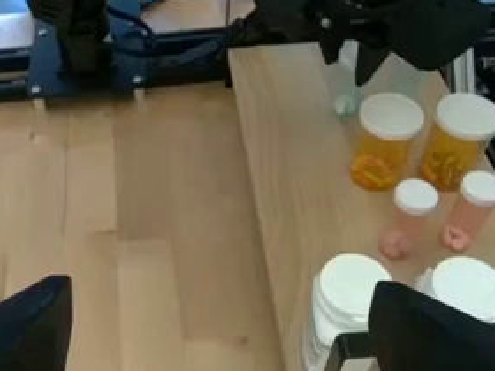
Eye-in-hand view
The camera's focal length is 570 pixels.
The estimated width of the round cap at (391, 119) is 0.045 m.
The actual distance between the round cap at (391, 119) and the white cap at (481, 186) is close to 0.078 m.
